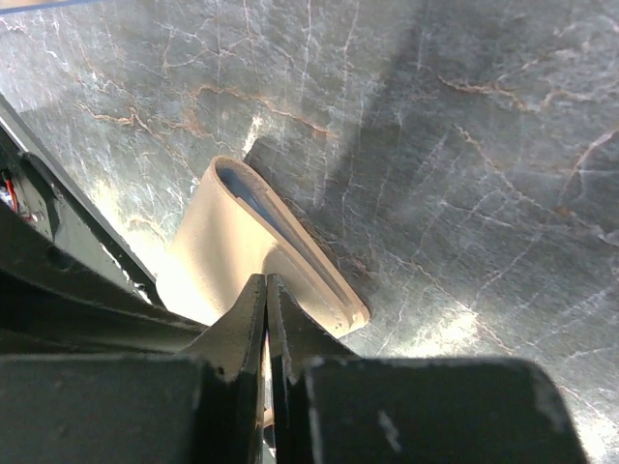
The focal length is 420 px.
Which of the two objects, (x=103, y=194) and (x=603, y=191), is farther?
(x=103, y=194)

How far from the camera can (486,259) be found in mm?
109

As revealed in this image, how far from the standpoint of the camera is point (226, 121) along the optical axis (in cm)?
15.0

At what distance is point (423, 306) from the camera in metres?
0.130

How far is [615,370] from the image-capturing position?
102 mm

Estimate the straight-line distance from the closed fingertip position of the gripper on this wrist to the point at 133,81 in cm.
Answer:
10.9

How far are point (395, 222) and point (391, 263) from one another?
0.015m

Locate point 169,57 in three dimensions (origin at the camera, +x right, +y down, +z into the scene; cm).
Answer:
(-5.4, -6.7, 15.5)

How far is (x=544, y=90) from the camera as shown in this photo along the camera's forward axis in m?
0.086

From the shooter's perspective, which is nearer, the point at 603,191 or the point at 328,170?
the point at 603,191

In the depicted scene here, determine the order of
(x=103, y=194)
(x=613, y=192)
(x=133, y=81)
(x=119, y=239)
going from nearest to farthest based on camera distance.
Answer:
1. (x=613, y=192)
2. (x=133, y=81)
3. (x=103, y=194)
4. (x=119, y=239)

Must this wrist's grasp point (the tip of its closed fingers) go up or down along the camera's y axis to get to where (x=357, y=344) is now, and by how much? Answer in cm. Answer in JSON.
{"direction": "down", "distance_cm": 2.5}

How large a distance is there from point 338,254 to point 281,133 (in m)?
0.045

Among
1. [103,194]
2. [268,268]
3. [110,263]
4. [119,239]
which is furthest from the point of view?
[110,263]

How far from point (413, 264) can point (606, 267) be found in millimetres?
46

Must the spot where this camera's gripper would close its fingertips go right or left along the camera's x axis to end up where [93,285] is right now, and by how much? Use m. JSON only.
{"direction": "left", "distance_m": 0.056}

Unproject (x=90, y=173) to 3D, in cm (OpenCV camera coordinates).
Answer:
(-14.3, -3.8, 26.0)

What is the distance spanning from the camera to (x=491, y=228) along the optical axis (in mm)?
105

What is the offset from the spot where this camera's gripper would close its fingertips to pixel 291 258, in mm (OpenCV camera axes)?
(9, -9, -8)

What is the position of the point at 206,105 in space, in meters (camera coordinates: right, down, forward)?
(-0.039, -0.047, 0.154)

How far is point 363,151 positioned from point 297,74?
30 mm

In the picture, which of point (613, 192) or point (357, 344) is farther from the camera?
point (357, 344)

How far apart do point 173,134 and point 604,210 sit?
0.500 ft

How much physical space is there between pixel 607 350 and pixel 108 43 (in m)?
0.207

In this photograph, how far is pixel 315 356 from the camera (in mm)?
78

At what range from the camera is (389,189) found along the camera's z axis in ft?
0.390

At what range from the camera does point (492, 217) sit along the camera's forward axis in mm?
104
